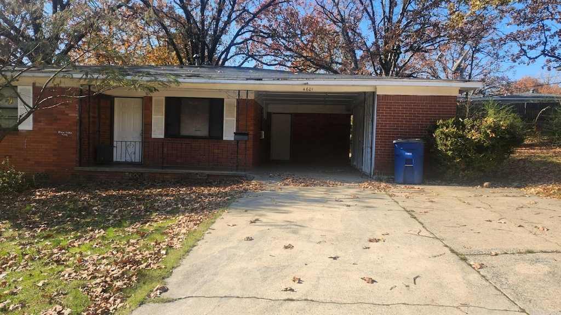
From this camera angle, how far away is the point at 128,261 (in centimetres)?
418

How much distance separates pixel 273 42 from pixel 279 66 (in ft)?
5.70

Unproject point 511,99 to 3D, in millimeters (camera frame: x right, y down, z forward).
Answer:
(13877, -3473, 21578)

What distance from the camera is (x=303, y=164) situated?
15.4 meters

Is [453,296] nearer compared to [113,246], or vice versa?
[453,296]

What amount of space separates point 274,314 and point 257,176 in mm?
7225

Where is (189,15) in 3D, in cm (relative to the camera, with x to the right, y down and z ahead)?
(-541, -846, 2128)

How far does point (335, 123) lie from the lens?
54.4 ft

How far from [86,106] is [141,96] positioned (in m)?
1.64

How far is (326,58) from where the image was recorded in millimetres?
22531

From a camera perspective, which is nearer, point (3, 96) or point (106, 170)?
point (3, 96)

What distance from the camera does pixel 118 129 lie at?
11.9m

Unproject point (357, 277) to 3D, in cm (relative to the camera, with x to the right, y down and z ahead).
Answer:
(78, 122, 366)

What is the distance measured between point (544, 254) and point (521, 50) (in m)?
18.0

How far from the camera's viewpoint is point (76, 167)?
10.3 meters

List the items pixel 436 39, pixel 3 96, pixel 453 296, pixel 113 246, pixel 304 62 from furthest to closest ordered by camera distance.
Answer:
1. pixel 304 62
2. pixel 436 39
3. pixel 3 96
4. pixel 113 246
5. pixel 453 296

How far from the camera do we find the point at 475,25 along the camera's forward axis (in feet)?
60.7

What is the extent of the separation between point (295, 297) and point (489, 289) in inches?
71.9

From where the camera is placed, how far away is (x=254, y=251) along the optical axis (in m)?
4.44

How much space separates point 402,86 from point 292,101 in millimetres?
6130

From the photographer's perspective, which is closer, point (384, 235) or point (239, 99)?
point (384, 235)

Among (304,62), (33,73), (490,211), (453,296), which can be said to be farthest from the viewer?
(304,62)

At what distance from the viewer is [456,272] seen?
3.75m
